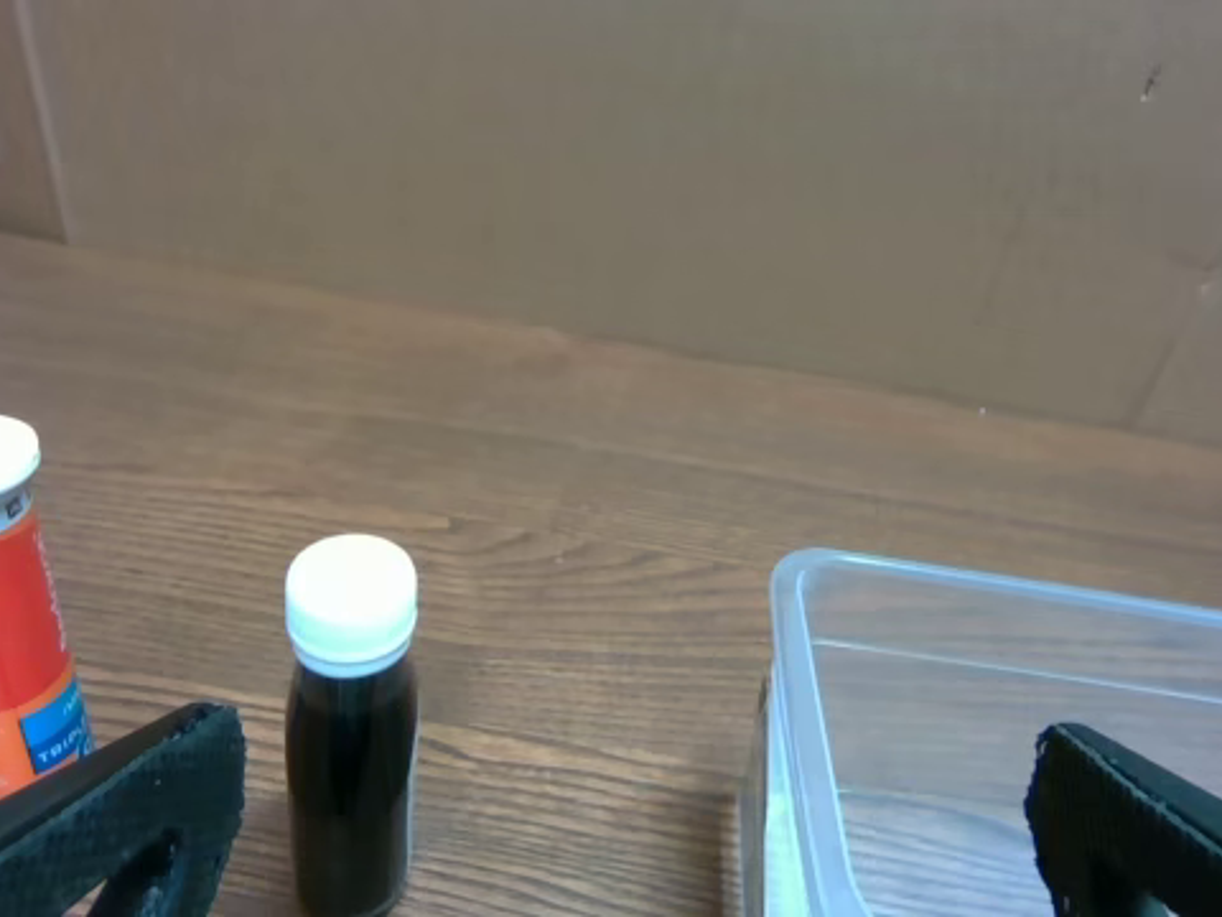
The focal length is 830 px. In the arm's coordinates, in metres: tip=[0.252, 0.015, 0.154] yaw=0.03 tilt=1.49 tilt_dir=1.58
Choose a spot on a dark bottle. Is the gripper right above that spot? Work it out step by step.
Dark bottle: pixel (352, 576)
Going straight down, the gripper lands: below the image
Gap right in the image ≈ -0.055 m
Gap up in the image ≈ 0.086 m
Image right, in the arm's axes = (cos(yaw), sin(yaw)) = (cos(0.03), sin(0.03)) = (1.000, 0.030)
Image up, in the arm's axes = (-sin(yaw), cos(yaw)) = (-0.030, 1.000)
Move = gap right · image right + gap up · image up = -0.055 · (1.000, 0.030) + 0.086 · (-0.030, 1.000) = (-0.058, 0.084) m
New position = tip + move = (0.252, 0.015) + (-0.058, 0.084) = (0.194, 0.099) m
Length of the move = √((-0.058)² + 0.084²) = 0.102 m
Lined up (within 0.02 m)? 0.102 ≥ 0.02, so no
